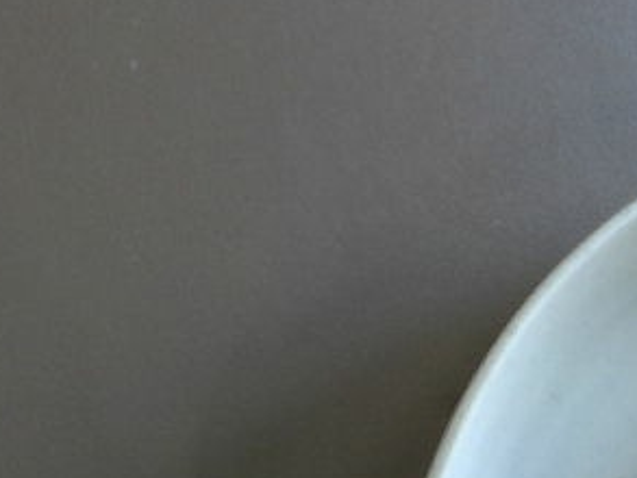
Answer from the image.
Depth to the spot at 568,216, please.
Around 18.4 cm
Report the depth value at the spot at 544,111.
Around 18.5 cm
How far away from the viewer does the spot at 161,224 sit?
Around 16.4 cm
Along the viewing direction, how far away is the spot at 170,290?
Around 16.3 cm
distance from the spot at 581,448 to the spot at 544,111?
Around 6.0 cm
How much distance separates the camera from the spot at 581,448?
Around 17.8 cm
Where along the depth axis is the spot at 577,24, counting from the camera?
Around 18.9 cm
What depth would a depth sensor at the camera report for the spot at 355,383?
Around 16.9 cm
